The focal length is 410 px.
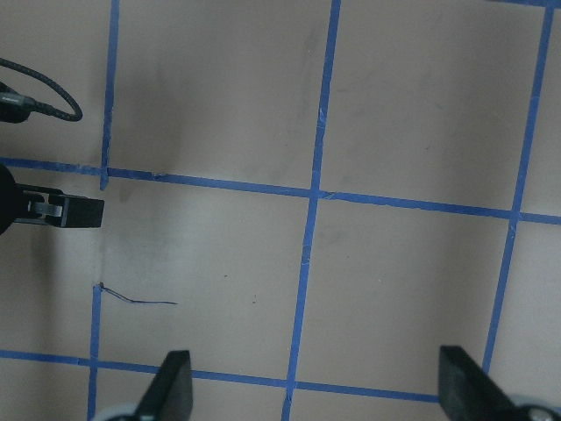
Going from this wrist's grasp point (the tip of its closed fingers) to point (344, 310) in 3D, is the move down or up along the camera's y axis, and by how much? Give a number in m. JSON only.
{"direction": "down", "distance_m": 0.065}

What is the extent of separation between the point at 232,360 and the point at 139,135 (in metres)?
0.29

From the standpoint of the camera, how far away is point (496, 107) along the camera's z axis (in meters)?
0.46

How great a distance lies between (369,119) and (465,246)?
7.46 inches

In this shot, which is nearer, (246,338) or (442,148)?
(442,148)

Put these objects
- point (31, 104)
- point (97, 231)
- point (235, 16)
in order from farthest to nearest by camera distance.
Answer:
point (97, 231) > point (235, 16) > point (31, 104)

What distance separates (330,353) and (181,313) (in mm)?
190

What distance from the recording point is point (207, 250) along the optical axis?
1.601 feet

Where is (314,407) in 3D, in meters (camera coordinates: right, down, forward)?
(0.040, 0.248, 0.514)

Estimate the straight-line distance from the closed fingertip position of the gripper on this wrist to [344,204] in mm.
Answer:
332

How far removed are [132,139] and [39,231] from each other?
0.526 ft

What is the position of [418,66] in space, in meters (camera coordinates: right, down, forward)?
(0.153, -0.162, 0.459)

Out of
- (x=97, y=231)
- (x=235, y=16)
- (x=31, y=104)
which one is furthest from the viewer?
(x=97, y=231)

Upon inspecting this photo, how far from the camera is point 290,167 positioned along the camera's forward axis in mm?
474

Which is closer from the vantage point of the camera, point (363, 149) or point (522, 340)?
point (363, 149)

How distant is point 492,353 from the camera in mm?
504

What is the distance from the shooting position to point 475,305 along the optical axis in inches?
19.52

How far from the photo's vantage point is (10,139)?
47.2cm

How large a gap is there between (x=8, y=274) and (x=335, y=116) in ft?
1.43

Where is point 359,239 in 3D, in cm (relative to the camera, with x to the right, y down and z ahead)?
(9.2, 3.5, 48.5)

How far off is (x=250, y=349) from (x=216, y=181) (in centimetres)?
21.1

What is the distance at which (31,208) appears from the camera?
0.33m

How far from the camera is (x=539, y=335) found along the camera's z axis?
1.642ft

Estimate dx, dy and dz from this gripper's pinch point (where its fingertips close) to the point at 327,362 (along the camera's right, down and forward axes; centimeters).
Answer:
(4.4, 13.1, 34.6)

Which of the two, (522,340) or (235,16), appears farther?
(522,340)

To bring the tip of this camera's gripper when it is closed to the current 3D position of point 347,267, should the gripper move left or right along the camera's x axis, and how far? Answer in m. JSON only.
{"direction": "right", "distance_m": 0.067}

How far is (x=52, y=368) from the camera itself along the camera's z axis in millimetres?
509
